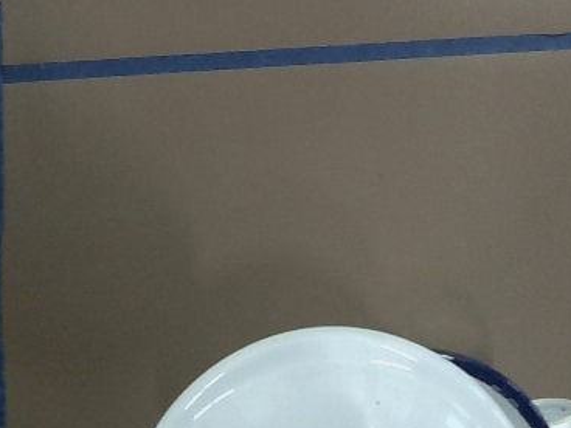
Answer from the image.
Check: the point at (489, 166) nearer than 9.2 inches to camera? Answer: no
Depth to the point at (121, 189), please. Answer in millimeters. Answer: Depth: 373 millimeters.
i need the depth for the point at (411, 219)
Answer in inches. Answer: Looks like 14.7 inches.
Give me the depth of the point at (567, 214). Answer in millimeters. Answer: Around 376 millimeters.
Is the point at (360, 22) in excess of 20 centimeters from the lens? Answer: yes
